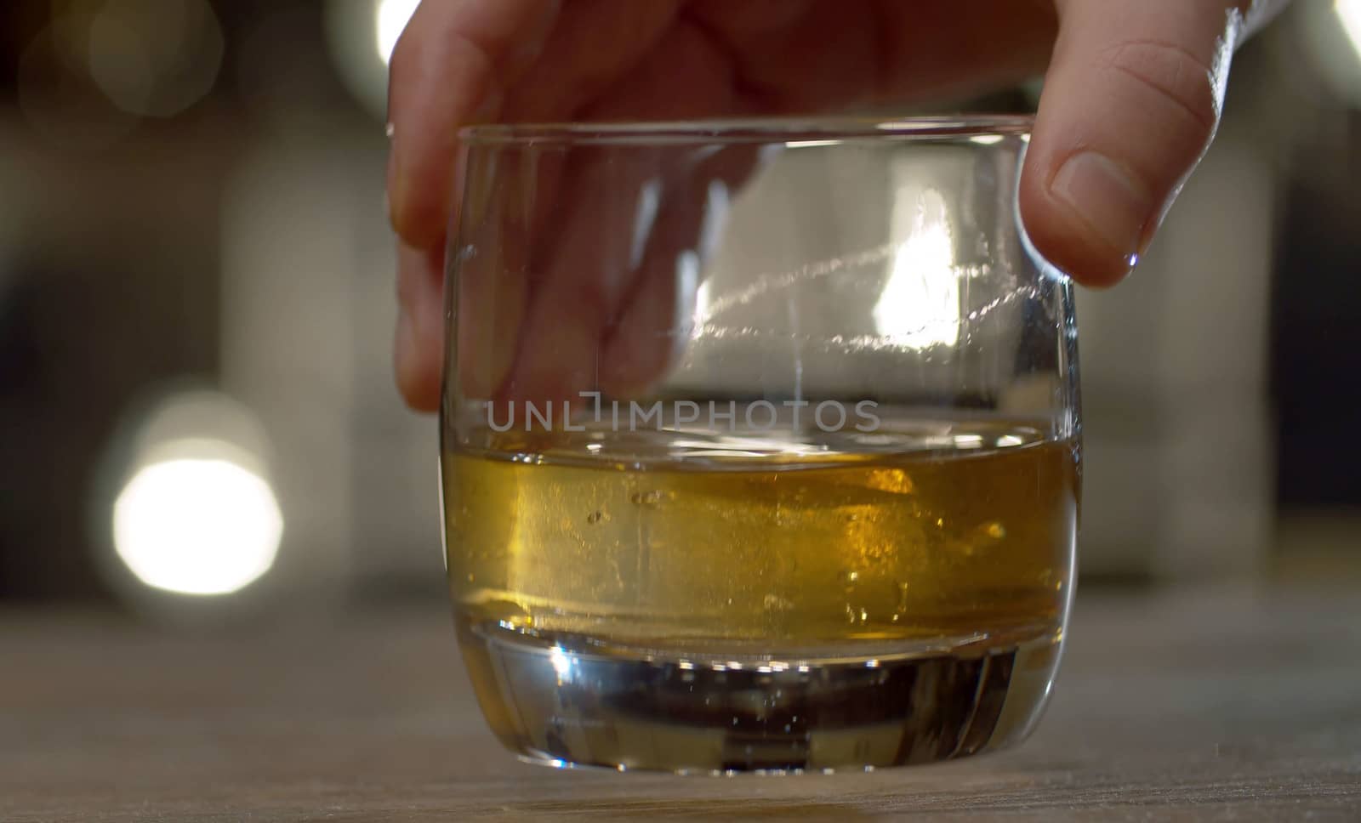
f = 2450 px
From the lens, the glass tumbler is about 0.338 m away.
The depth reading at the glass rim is 0.336 m.
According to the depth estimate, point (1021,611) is 0.350 m from the camera.
